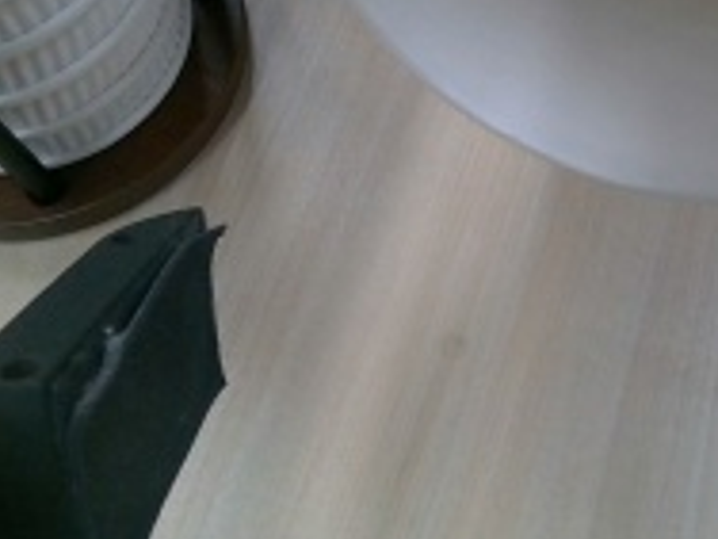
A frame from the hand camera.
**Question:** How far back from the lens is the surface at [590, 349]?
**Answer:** 19.9 centimetres

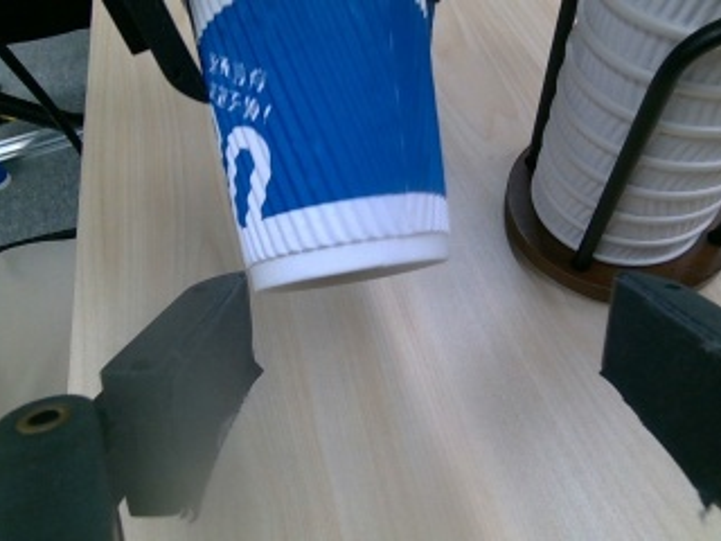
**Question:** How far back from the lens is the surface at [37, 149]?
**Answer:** 137.8 centimetres

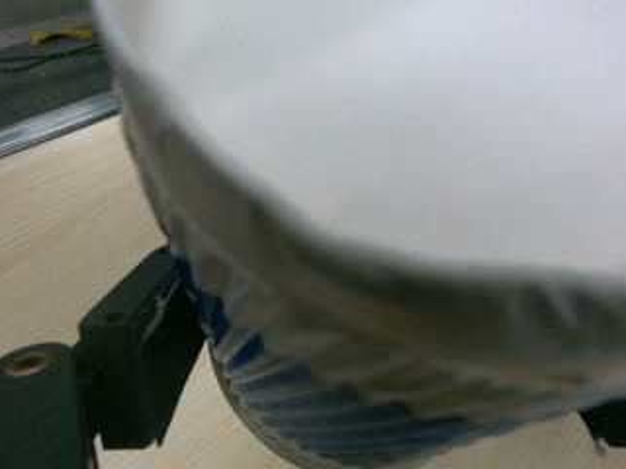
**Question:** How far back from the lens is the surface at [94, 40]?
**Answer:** 148.9 centimetres

